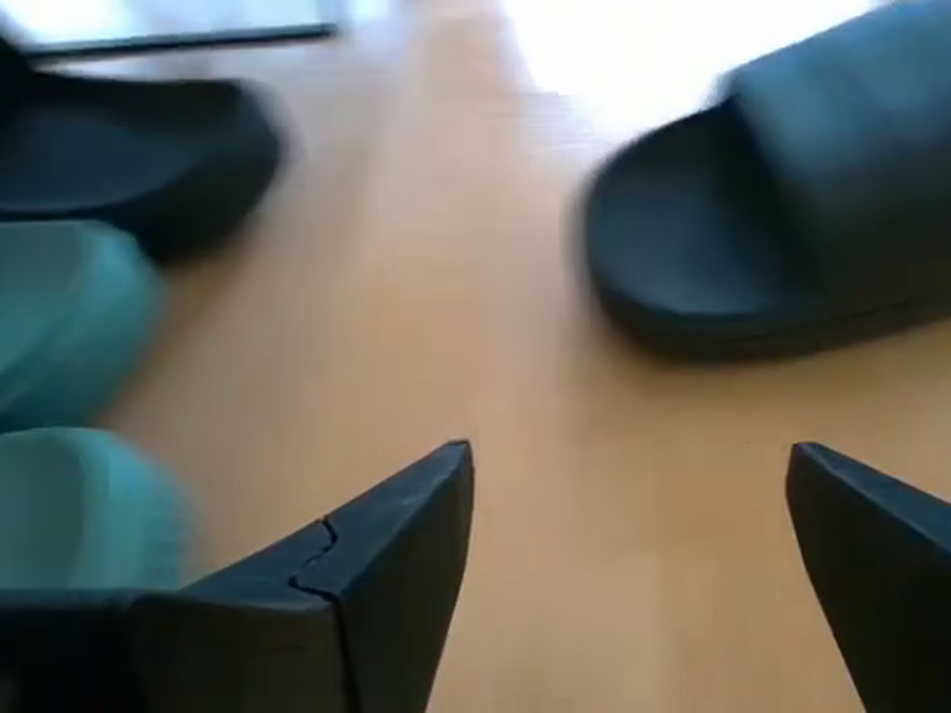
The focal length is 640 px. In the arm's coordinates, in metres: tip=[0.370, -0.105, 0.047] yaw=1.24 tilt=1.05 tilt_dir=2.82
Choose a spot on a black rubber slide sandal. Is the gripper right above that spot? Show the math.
Black rubber slide sandal: at (912, 175)
Where the gripper would land: (614, 604)
Gap right in the picture ≈ 0.080 m
Gap up in the picture ≈ 0.085 m
Picture right, in the arm's axes = (cos(yaw), sin(yaw)) = (cos(1.24), sin(1.24)) = (0.325, 0.946)
Picture up, in the arm's axes = (-sin(yaw), cos(yaw)) = (-0.946, 0.325)
Move = gap right × picture right + gap up × picture up = 0.080 × (0.325, 0.946) + 0.085 × (-0.946, 0.325) = (-0.054, 0.103) m
Goal = tip + move = (0.370, -0.105) + (-0.054, 0.103) = (0.316, -0.002) m
Distance to move = √((-0.054)² + 0.103²) = 0.116 m
Lined up (within 0.02 m)? 0.116 ≥ 0.02, so no
